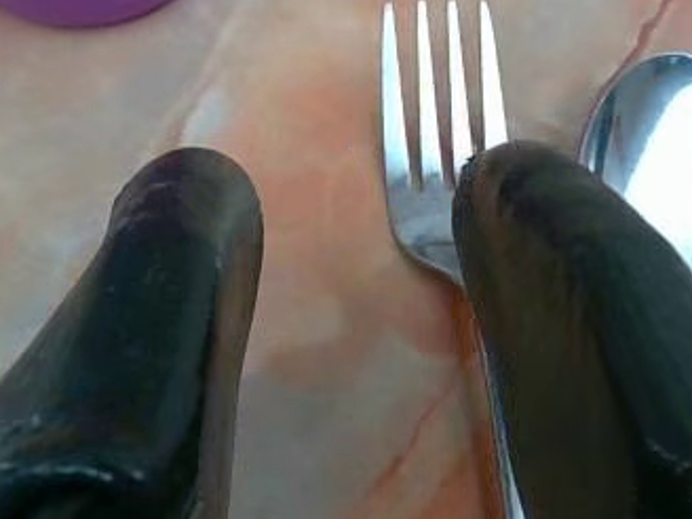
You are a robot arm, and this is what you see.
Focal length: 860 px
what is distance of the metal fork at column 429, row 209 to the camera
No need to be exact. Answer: 147 millimetres
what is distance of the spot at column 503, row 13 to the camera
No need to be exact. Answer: 176 millimetres
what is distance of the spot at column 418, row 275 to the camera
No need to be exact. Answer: 142 millimetres
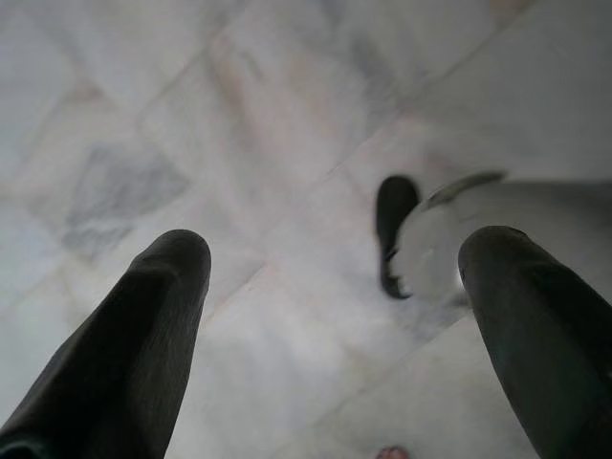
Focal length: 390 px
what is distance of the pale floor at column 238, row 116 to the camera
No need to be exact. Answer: 595 millimetres
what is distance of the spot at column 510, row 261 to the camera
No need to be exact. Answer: 83 millimetres
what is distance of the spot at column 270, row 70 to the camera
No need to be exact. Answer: 580 millimetres
